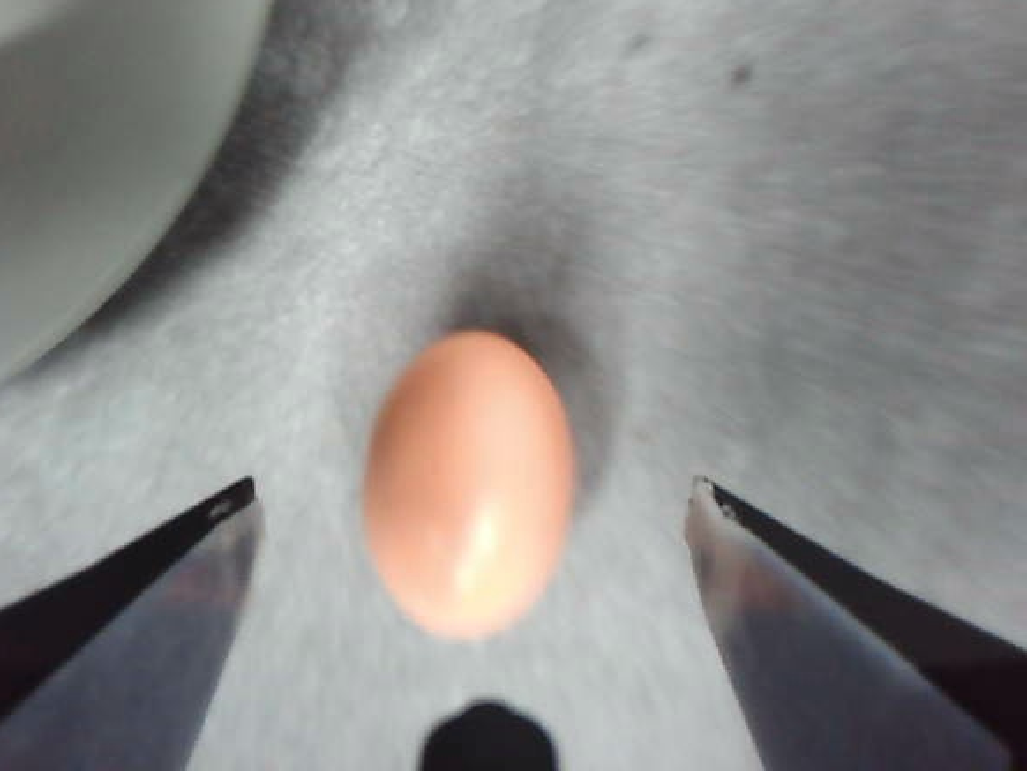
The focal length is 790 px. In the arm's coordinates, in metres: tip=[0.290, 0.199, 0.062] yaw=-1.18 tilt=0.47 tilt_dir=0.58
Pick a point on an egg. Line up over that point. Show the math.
Egg: pixel (470, 482)
Going straight down, the gripper lands at: (484, 489)
Gap right in the picture ≈ -0.003 m
Gap up in the picture ≈ 0.001 m
Picture right, in the arm's axes = (cos(yaw), sin(yaw)) = (cos(-1.18), sin(-1.18)) = (0.381, -0.925)
Picture up, in the arm's axes = (-sin(yaw), cos(yaw)) = (0.925, 0.381)
Move = gap right * picture right + gap up * picture up = -0.003 * (0.381, -0.925) + 0.001 * (0.925, 0.381) = (0.000, 0.003) m
Target = tip + move = (0.290, 0.199) + (0.000, 0.003) = (0.290, 0.202) m
Length of the move = sqrt(0.000^2 + 0.003^2) = 0.003 m
Lined up already (within 0.02 m)? 0.003 < 0.02, so yes
